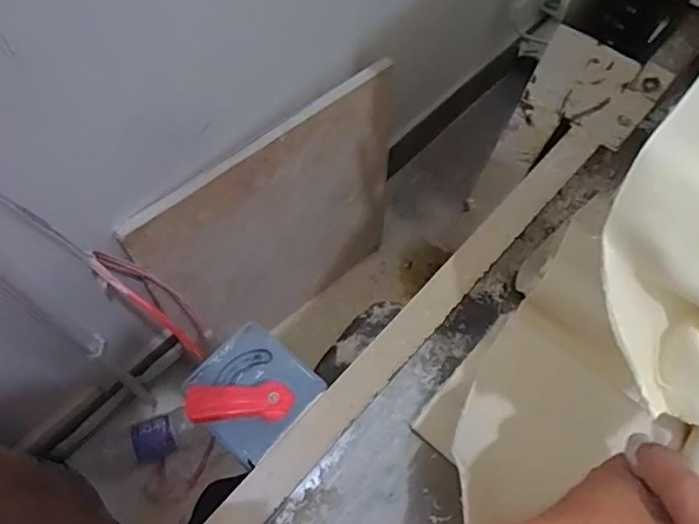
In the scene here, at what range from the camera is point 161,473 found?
93.2cm

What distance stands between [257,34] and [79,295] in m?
0.41

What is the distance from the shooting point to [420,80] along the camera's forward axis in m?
1.30

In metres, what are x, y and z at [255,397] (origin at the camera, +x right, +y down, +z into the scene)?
(-0.074, 0.105, 0.426)

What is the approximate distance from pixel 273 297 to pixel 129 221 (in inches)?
15.63

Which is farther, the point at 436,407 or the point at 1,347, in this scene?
the point at 1,347

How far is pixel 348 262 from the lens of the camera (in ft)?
3.80

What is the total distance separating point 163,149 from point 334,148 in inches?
12.34

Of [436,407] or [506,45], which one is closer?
[436,407]

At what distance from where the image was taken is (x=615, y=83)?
562 millimetres

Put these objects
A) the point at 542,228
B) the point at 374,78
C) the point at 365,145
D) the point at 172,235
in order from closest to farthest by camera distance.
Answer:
the point at 542,228
the point at 172,235
the point at 374,78
the point at 365,145

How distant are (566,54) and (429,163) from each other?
2.590 ft

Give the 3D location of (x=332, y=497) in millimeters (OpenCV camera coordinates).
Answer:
(-16, 206, 488)

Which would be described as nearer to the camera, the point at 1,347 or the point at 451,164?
the point at 1,347

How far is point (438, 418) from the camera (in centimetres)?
51.1

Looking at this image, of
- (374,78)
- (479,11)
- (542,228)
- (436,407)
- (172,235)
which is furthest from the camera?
(479,11)

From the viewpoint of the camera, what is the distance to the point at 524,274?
0.59 meters

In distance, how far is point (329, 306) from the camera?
45.96 inches

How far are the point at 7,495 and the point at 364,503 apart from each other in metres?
0.42

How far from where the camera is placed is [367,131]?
899 mm

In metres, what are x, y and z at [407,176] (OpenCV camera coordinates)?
(0.137, -0.207, 1.331)

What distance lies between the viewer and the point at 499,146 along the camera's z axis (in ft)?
2.33

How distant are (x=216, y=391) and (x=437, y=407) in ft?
0.68
